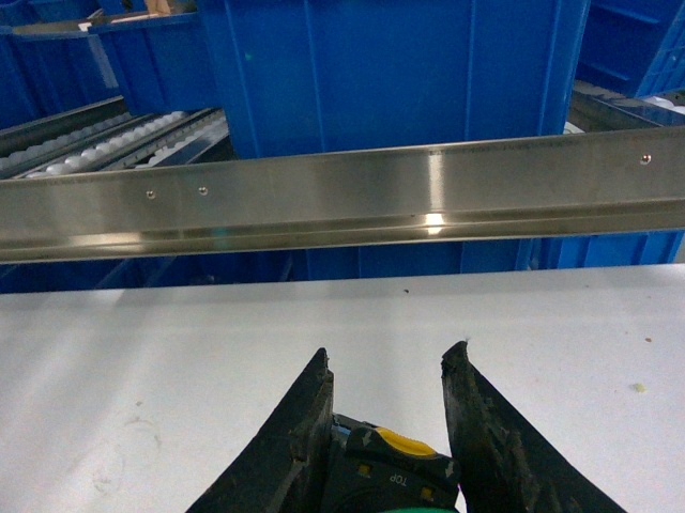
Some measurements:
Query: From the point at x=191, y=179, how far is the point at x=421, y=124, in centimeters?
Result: My estimate is 22.6cm.
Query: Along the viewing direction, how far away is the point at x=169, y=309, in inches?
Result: Depth: 20.6in.
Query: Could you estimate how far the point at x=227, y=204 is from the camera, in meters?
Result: That's 0.430m.
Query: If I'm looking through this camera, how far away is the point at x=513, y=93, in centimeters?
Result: That's 38.0cm.
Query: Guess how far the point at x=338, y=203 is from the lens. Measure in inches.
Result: Depth: 16.6in.
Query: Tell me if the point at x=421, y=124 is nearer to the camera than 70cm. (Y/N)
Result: Y
